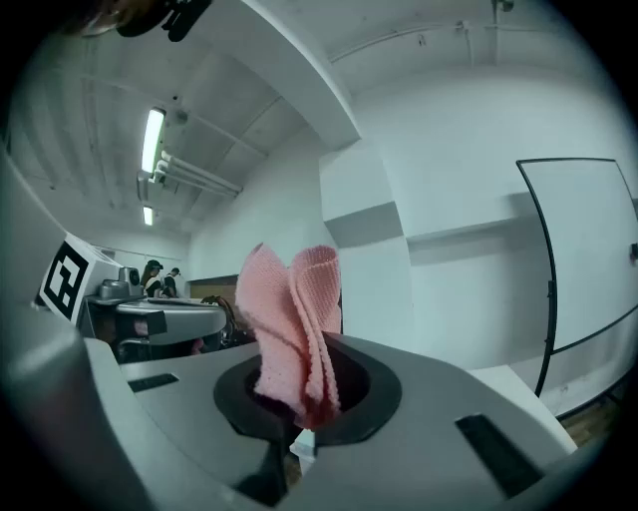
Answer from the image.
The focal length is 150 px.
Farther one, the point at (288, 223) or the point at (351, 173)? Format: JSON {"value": "point at (288, 223)"}
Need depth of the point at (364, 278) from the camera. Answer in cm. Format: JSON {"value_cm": 85.6}
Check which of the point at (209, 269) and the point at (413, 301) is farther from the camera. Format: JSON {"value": "point at (209, 269)"}
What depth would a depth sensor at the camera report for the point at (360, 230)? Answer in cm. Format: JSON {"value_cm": 83.8}
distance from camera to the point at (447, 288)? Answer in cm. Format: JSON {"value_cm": 73.9}
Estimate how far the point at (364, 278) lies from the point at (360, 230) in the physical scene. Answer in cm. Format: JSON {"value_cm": 28.5}
